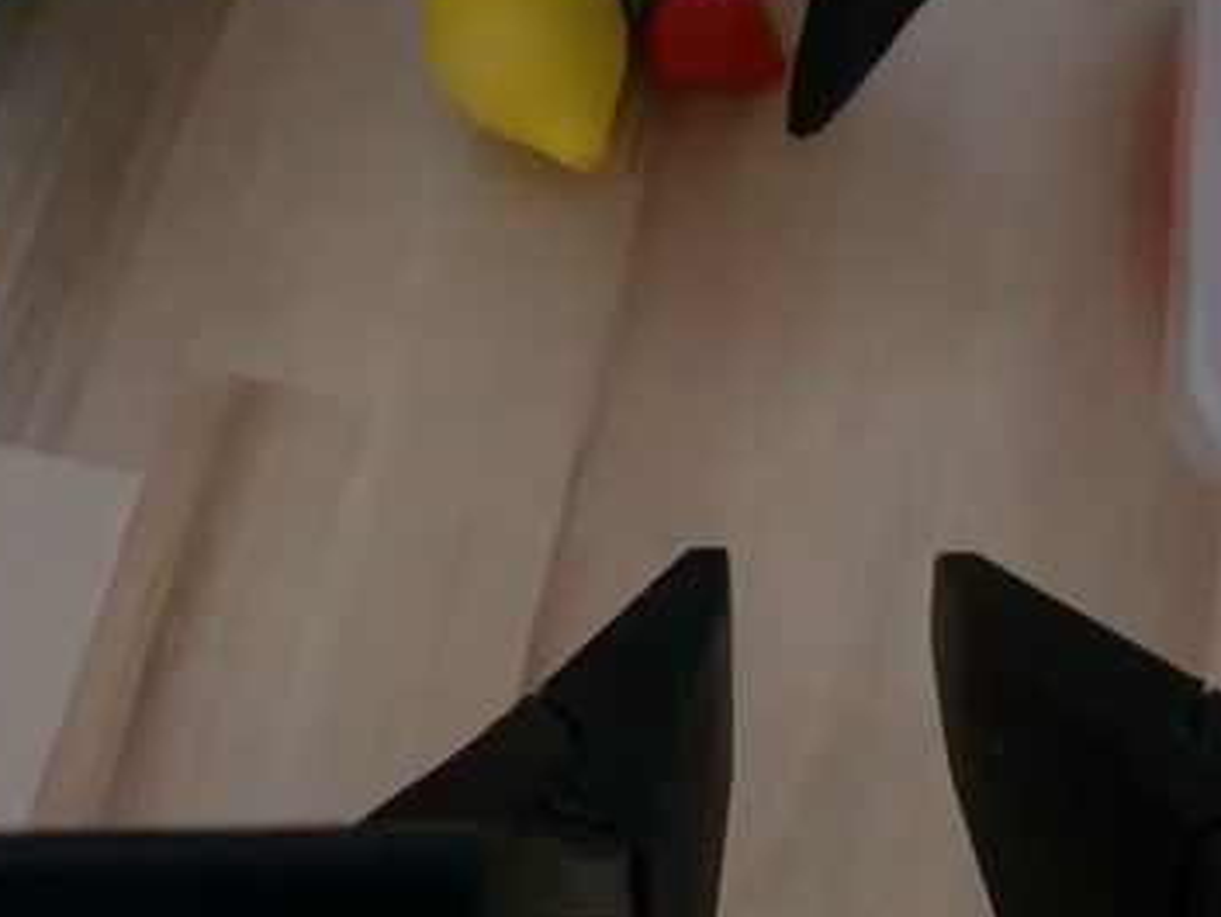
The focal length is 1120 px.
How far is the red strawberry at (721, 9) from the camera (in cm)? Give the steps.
Real span ≈ 2.6 cm
Opposite edges: (652, 7), (766, 11)
Apparent span = √((766 - 652)² + (11 - 7)²) = 114 px
Depth = focal length × real span / apparent span = 1120 × 2.6 / 114 = 25.5 cm
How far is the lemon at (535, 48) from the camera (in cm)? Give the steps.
Real span ≈ 4.2 cm
Opposite edges: (427, 48), (624, 48)
Apparent span = 624 - 427 = 197 px
Depth = focal length × real span / apparent span = 1120 × 4.2 / 197 = 23.9 cm
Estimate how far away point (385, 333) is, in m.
0.258
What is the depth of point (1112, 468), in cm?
25.0
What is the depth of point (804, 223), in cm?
26.6
